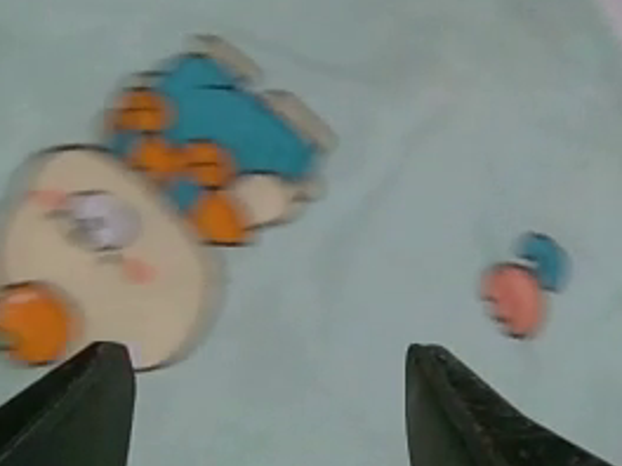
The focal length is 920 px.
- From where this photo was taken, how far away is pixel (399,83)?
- 32.9 cm
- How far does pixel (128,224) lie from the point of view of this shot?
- 28.9 cm
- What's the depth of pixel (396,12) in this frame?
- 32.6 cm
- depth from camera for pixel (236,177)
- 30.4 cm
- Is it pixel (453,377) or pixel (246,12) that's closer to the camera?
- pixel (453,377)
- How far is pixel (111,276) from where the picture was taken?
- 28.7 cm
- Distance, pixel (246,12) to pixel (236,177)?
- 5.4 cm
